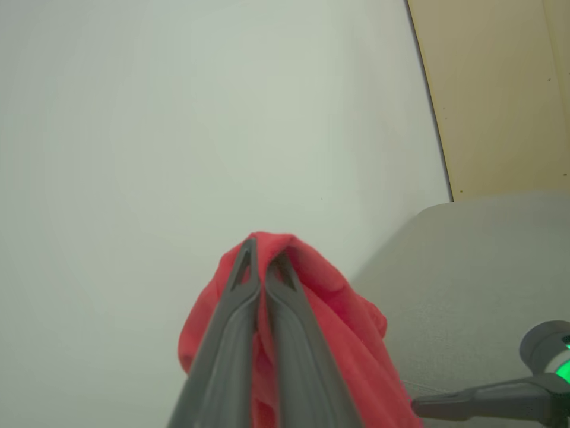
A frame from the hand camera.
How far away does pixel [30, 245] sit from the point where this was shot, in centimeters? The camera is 37.5 centimeters from pixel [30, 245].
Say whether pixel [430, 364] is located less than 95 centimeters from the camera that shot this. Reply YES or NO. YES
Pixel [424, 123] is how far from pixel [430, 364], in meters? 1.218 meters
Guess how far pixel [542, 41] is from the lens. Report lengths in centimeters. Looks like 109.8 centimeters.
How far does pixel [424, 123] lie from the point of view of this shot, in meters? Approximately 1.415 meters.
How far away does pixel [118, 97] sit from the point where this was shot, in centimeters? About 47.4 centimeters from the camera.
